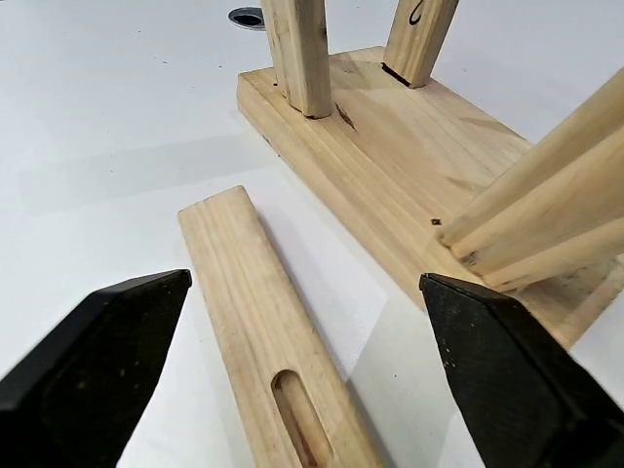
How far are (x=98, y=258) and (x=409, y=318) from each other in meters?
0.157

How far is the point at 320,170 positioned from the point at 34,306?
0.501ft

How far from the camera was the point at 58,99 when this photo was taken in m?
0.212

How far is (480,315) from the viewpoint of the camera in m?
0.067

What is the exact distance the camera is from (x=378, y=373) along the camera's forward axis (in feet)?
0.427

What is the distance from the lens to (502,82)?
29.7cm

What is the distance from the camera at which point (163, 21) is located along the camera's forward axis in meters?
0.294

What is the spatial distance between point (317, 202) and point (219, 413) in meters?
0.123

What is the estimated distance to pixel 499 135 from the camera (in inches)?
7.66

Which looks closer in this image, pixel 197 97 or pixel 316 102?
pixel 316 102

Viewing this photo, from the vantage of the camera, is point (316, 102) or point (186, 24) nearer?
point (316, 102)

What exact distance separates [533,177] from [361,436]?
0.103 meters

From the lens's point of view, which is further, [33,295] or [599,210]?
[33,295]

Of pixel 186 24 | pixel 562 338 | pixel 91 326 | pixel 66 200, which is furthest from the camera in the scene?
pixel 186 24

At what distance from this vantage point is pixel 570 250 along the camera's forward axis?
100 mm

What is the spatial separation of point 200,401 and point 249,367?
2.9 centimetres

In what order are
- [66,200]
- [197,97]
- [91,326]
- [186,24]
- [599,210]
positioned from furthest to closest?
[186,24] > [197,97] > [66,200] > [599,210] > [91,326]

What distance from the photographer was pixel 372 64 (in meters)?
0.232

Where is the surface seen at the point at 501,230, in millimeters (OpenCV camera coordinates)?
(73, -10, 115)

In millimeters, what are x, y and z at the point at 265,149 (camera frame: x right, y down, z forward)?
(-32, -74, 206)

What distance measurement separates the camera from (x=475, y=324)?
6.9cm

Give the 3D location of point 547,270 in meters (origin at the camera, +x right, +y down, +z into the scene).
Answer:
(0.088, 0.006, 0.111)

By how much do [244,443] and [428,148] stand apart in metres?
0.179
